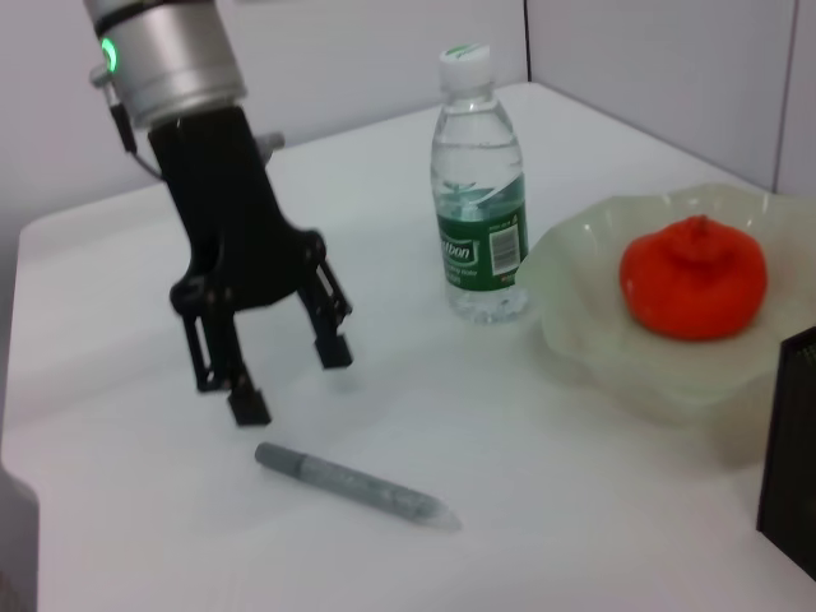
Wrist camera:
depth to the red-orange wrinkled orange - 46.3 cm
width (the bottle) - 5.8 cm
approx. length of the bottle - 18.2 cm
